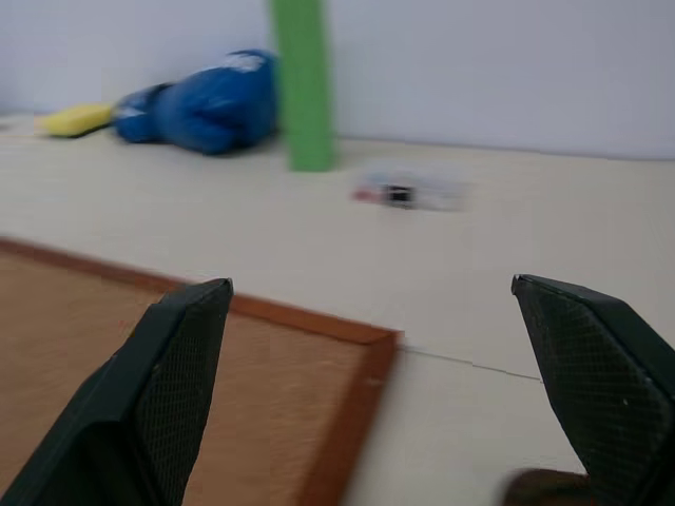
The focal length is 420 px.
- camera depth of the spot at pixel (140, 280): 31.7 cm
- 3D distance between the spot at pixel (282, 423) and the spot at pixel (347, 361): 5.4 cm
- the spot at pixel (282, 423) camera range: 21.2 cm
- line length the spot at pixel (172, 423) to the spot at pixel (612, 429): 7.1 cm
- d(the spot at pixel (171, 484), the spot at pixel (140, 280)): 27.9 cm
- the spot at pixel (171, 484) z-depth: 6.5 cm
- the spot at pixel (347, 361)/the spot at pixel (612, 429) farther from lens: the spot at pixel (347, 361)
